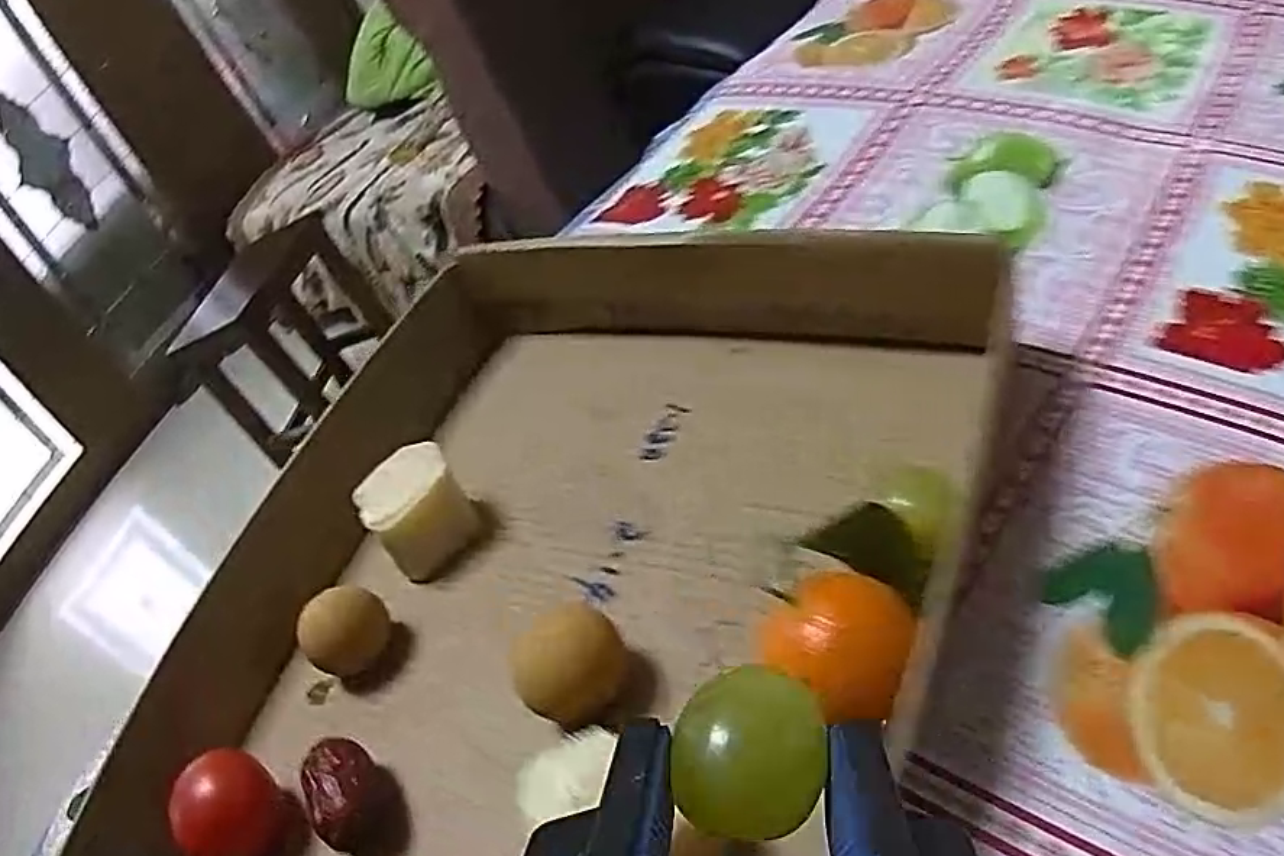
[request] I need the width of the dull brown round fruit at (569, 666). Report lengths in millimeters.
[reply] 28 millimetres
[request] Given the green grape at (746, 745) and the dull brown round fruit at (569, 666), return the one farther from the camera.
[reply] the dull brown round fruit
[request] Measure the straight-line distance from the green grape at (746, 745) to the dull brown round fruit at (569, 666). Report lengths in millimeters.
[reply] 90 millimetres
